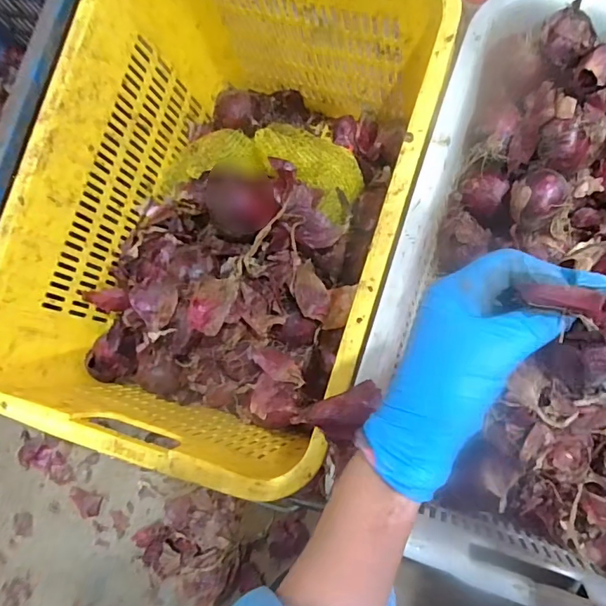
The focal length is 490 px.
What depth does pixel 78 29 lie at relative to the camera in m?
0.660

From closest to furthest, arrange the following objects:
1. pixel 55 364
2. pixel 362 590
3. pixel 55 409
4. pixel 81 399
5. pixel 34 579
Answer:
pixel 362 590
pixel 55 409
pixel 81 399
pixel 55 364
pixel 34 579

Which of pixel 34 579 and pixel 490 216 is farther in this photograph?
pixel 34 579

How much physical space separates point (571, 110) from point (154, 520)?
0.849m

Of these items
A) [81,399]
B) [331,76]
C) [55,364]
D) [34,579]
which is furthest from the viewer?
[34,579]

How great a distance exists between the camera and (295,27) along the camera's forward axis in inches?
28.22

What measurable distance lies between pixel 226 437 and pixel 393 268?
0.299 m

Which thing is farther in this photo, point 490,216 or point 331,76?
point 331,76

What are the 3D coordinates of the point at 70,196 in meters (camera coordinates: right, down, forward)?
(-0.278, -0.124, 0.687)

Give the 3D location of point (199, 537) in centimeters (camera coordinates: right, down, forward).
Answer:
(-16.0, 38.8, 79.6)

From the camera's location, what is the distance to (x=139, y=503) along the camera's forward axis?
0.849 m

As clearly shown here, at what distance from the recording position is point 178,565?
2.618 feet

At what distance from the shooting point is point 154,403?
713 mm

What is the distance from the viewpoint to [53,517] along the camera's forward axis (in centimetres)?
87.9

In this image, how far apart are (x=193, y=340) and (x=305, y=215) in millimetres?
239

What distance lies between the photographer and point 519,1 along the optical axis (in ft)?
1.691

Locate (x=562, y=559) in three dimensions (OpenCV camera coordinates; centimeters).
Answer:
(28.8, 28.5, 47.2)

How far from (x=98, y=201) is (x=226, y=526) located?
52.2cm

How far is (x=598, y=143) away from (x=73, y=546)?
97.8 centimetres

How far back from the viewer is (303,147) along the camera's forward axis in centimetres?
75.4

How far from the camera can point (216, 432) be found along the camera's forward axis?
0.625m

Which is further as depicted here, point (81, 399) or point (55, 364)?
point (55, 364)

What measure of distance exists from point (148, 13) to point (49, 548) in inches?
33.02
